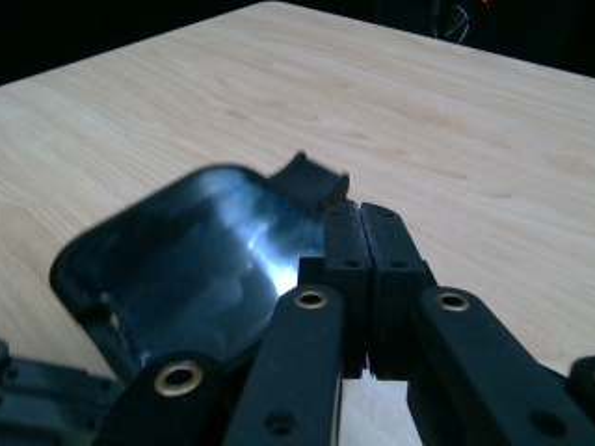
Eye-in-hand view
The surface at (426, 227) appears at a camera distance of 25.1 centimeters.
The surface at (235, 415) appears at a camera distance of 5.0 centimeters.
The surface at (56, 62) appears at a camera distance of 61.9 centimeters.
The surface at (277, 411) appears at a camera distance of 5.0 centimeters.
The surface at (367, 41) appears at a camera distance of 48.1 centimeters.
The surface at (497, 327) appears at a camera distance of 6.3 centimeters.
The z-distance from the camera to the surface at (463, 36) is 165.3 centimeters.
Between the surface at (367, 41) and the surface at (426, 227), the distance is 32.0 centimeters.
